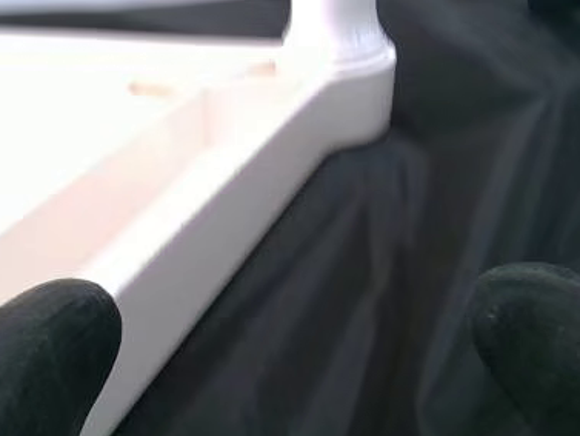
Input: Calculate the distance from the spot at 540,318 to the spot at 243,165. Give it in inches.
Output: 5.6 inches
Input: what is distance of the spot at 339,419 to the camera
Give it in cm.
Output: 15.4 centimetres
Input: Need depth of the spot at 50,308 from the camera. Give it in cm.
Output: 8.0 centimetres
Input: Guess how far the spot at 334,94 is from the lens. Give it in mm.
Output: 267 millimetres
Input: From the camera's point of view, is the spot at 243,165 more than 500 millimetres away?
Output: no
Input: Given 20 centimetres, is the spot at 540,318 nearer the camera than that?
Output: yes
